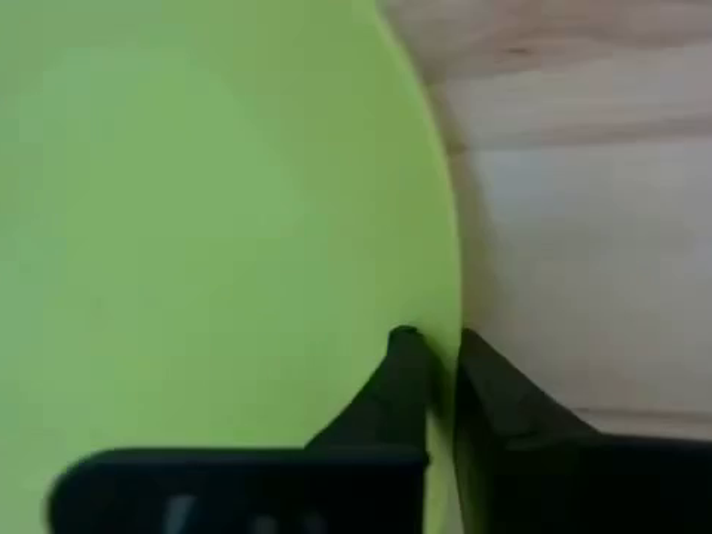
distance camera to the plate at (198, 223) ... 137 mm
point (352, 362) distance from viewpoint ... 122 mm
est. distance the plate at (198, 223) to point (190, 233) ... 4 mm
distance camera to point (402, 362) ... 84 mm
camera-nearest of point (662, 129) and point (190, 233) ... point (662, 129)
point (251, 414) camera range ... 134 mm
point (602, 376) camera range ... 108 mm
